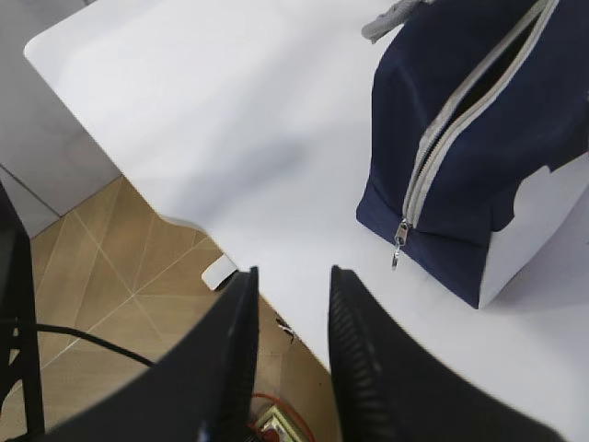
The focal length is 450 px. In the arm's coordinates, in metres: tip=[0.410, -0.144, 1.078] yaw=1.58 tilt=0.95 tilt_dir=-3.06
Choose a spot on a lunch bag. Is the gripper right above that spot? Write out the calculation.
Lunch bag: pixel (479, 138)
Spot straight below the gripper: (320, 411)
Error right in the picture: about 0.098 m
Error up in the picture: about 0.117 m
Picture right, in the arm's axes = (cos(yaw), sin(yaw)) = (cos(1.58), sin(1.58)) = (-0.009, 1.000)
Picture up, in the arm's axes = (-sin(yaw), cos(yaw)) = (-1.000, -0.009)
Move = error right * picture right + error up * picture up = 0.098 * (-0.009, 1.000) + 0.117 * (-1.000, -0.009) = (-0.118, 0.097) m
Target = tip + move = (0.410, -0.144) + (-0.118, 0.097) = (0.292, -0.047) m
Length of the move = sqrt((-0.118)^2 + 0.097^2) = 0.153 m
Lined up (within 0.02 m)? 0.153 >= 0.02, so no
